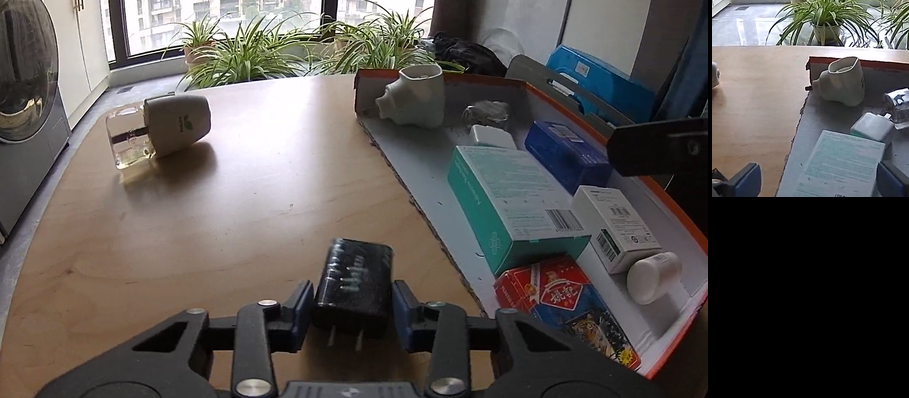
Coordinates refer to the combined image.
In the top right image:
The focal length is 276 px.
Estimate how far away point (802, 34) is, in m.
1.272
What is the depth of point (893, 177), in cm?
10.5
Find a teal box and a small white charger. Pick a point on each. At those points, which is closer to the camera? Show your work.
Teal box: at (839, 175), depth ≈ 24.4 cm
Small white charger: at (872, 127), depth ≈ 29.6 cm
Comparison: 24.4 < 29.6
Closer to the camera: teal box
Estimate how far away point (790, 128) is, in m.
0.342
